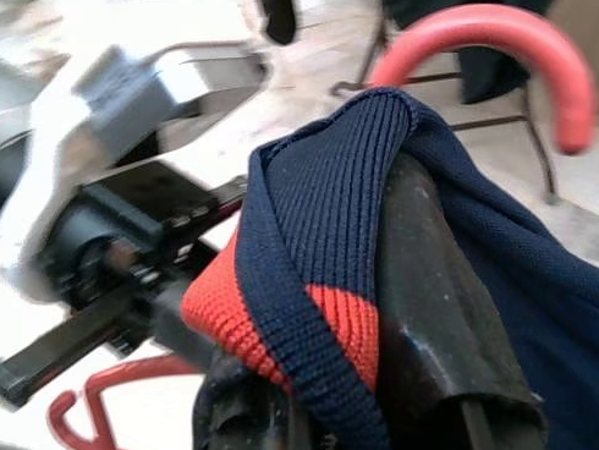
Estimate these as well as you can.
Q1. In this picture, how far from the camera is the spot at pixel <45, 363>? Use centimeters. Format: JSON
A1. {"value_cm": 14.4}

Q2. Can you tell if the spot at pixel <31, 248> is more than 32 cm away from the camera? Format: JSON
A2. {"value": false}

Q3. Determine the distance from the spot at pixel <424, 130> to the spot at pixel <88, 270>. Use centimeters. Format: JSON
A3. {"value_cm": 12.0}

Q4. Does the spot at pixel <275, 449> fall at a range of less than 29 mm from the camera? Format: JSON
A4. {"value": false}

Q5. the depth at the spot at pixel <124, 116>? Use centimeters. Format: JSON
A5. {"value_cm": 13.3}

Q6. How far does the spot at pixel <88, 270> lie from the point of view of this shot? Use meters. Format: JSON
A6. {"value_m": 0.161}

